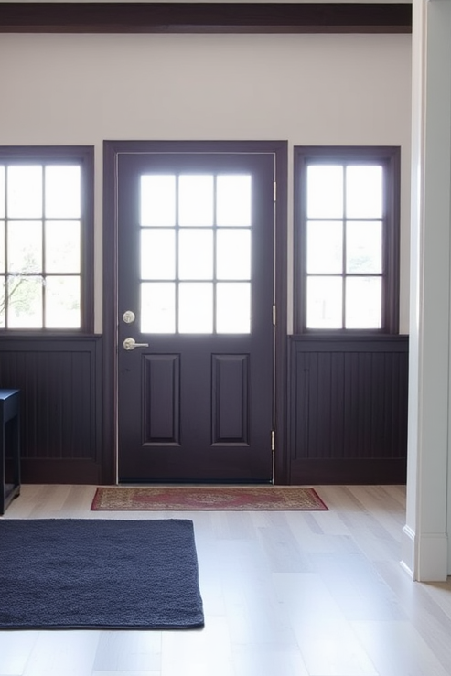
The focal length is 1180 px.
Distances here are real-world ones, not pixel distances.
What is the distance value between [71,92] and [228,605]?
13.2 feet

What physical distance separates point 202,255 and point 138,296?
1.56ft

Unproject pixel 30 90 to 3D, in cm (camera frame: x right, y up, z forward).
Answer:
(-121, 153, 738)

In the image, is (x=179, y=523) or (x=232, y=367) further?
(x=232, y=367)

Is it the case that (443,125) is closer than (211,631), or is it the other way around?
(211,631)

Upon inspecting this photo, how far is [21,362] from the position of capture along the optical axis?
734 cm

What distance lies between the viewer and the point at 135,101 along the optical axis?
7.41 meters

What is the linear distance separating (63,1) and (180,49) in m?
0.81

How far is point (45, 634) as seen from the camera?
13.1ft

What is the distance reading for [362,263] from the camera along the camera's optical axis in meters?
7.51

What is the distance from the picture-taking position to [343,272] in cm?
750

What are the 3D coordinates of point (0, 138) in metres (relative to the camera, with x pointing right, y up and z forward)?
(-1.40, 1.23, 7.35)

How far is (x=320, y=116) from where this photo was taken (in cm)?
747

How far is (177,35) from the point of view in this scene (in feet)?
24.3

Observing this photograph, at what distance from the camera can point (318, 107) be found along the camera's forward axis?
747cm

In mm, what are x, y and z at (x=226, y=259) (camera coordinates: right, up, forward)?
(3, 488, 7455)

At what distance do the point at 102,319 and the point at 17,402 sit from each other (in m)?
0.76

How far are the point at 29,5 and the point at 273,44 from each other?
4.96ft

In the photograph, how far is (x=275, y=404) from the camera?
24.4ft

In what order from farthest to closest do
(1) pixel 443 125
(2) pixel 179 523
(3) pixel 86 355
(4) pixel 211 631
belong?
1. (3) pixel 86 355
2. (2) pixel 179 523
3. (1) pixel 443 125
4. (4) pixel 211 631

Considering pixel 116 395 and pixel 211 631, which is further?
pixel 116 395

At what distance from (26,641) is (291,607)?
41.2 inches

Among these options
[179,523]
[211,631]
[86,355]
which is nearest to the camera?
[211,631]
